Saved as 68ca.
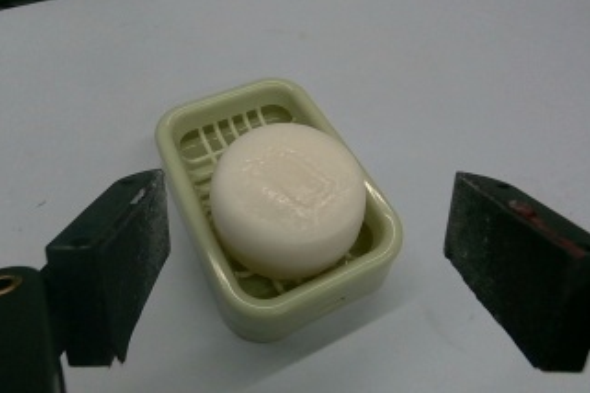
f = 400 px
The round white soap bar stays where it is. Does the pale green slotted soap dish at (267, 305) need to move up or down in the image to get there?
up
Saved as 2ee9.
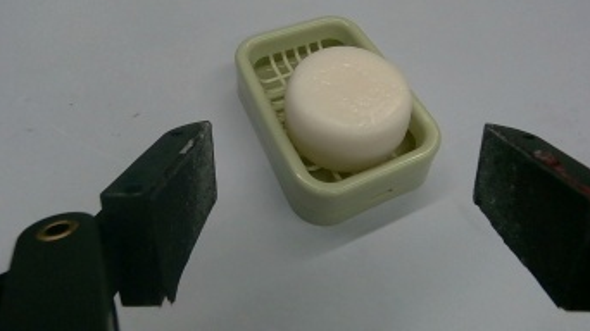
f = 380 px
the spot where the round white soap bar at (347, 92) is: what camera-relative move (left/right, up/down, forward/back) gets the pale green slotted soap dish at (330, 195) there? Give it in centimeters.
right 0.9 cm, then up 5.0 cm, then forward 1.0 cm
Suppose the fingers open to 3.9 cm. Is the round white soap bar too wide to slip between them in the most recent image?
yes
